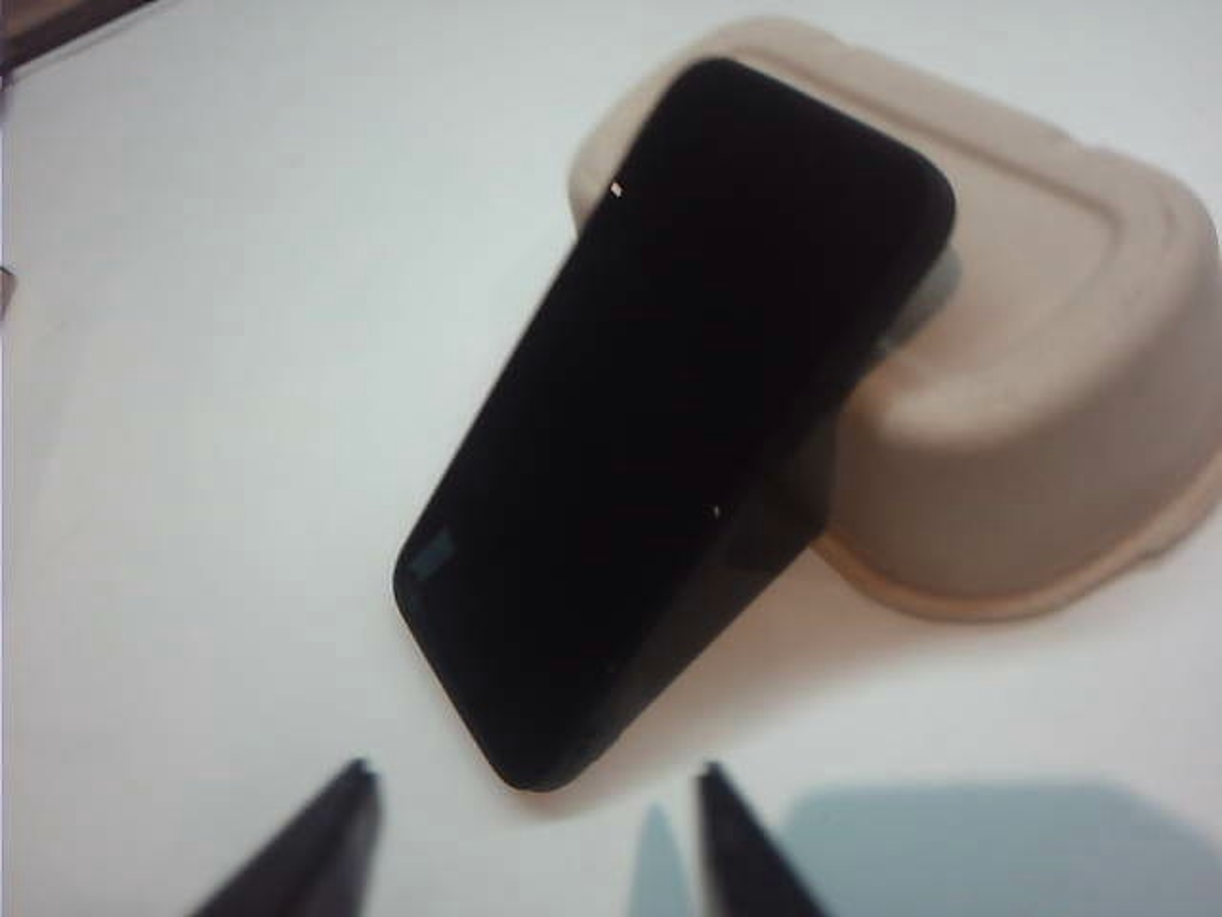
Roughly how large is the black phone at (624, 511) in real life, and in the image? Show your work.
Physical span ≈ 16.5 cm
Edges: (487, 755), (849, 117)
Span in the image = √((849 − 487)² + (755 − 117)²) = 734 px
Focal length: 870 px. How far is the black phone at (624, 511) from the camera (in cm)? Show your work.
Distance from the camera = focal length × physical span / span in the image = 870 × 16.5 / 734 = 19.6 cm
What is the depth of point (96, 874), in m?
0.25
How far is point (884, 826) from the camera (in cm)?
18.2
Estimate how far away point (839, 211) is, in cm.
16.8
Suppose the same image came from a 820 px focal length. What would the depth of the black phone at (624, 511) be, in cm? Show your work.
Distance from the camera = focal length × physical span / span in the image = 820 × 16.5 / 734 = 18.4 cm
